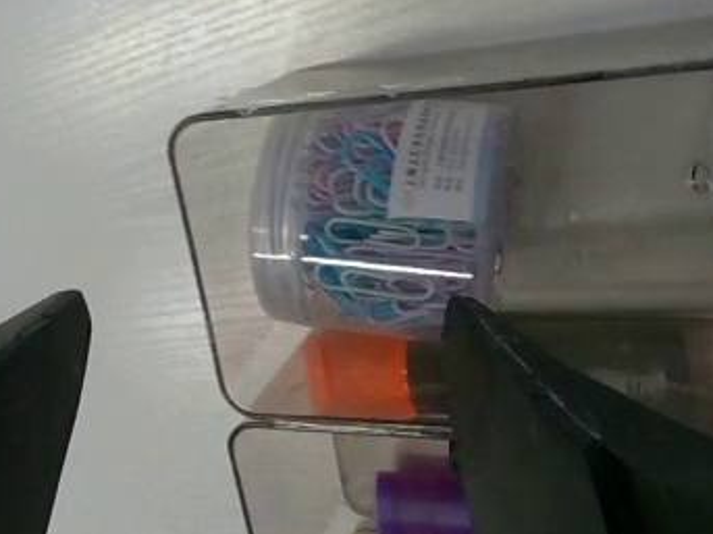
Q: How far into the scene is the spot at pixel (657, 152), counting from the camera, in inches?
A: Estimated at 8.3 inches.
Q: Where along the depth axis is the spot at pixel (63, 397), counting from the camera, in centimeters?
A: I'd say 13.4 centimeters.
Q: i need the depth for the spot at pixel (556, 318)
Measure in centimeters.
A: Around 23.4 centimeters.
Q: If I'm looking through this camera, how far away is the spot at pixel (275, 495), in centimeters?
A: The camera is 29.6 centimeters from the spot at pixel (275, 495).
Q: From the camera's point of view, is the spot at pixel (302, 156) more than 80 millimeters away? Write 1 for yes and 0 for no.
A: 1
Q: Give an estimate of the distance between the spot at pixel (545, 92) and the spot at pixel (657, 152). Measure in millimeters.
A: 32 millimeters or so.
